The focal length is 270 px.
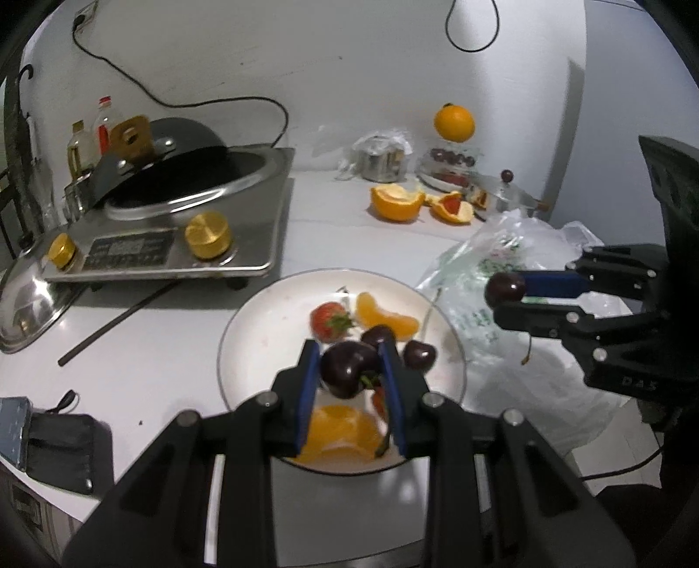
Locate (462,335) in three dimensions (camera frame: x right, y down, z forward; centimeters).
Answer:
(11.4, 5.3, 24.6)

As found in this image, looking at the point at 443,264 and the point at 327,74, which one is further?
the point at 327,74

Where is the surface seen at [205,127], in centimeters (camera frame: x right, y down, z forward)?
(-25.8, -27.9, 37.6)

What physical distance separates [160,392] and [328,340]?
0.15m

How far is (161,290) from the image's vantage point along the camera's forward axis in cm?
25.7

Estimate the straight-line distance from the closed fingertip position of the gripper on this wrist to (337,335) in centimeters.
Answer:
7.9

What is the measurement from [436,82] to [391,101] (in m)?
0.14

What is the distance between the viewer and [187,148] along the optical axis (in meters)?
0.31

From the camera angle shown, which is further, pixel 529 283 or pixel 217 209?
pixel 217 209

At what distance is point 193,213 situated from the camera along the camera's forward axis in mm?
243

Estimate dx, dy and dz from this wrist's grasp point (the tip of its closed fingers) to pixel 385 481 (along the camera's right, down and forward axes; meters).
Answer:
(0.025, 0.097, 0.010)

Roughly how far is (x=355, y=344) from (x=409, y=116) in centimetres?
66.9

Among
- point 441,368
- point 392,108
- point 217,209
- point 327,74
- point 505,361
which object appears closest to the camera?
point 441,368

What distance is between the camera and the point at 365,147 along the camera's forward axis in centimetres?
52.5

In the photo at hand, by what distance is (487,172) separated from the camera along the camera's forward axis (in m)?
0.73

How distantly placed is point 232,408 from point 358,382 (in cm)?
9.2

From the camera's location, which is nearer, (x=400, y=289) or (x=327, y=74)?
(x=400, y=289)

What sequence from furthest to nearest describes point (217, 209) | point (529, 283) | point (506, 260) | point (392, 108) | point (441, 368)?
point (392, 108), point (506, 260), point (217, 209), point (441, 368), point (529, 283)

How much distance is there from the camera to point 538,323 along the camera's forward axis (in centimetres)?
11.4

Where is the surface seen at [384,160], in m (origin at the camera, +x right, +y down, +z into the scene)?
(0.079, -0.268, 0.543)

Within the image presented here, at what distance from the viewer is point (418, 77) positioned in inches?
20.20

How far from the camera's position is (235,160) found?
36.9 centimetres

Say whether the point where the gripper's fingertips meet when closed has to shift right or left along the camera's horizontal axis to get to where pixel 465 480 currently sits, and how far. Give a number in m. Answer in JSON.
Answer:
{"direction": "right", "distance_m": 0.027}

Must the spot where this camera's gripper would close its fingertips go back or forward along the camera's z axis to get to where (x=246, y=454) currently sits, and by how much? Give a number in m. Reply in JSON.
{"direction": "back", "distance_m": 0.077}

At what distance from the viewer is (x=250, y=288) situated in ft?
0.92

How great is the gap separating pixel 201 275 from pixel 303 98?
1.710 ft

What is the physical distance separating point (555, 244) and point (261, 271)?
1.208ft
